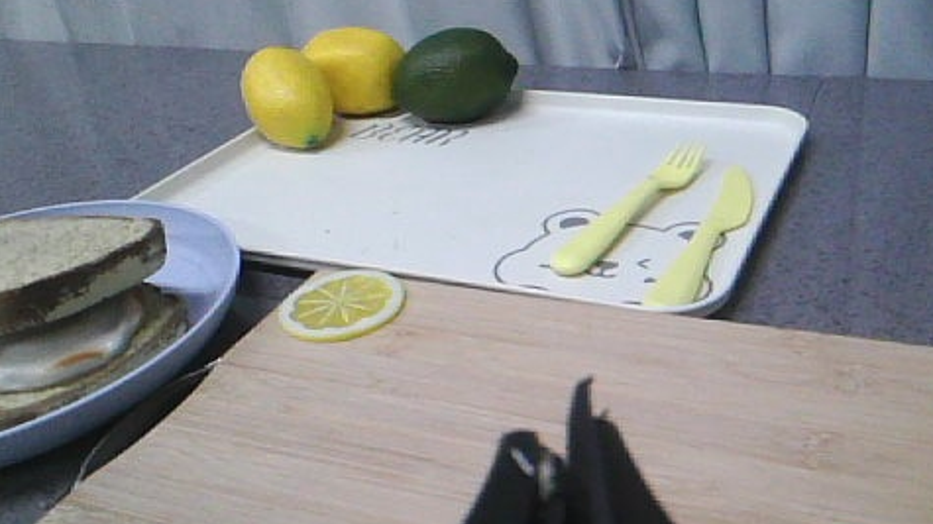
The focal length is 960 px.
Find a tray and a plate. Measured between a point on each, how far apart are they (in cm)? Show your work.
Tray: at (468, 205), depth ~ 57.8 cm
Plate: at (203, 254), depth ~ 51.7 cm
Offset in the image plane ~ 13.9 cm
Depth offset = 57.8 - 51.7 = 6.1 cm
Distance = sqrt(offset in the image plane**2 + depth offset**2) = sqrt(13.9**2 + 6.1**2) = 15.2 cm
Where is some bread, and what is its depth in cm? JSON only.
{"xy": [20, 273], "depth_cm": 41.2}
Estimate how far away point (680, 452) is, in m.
0.35
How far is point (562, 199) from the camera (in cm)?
57.3
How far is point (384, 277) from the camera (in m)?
0.47
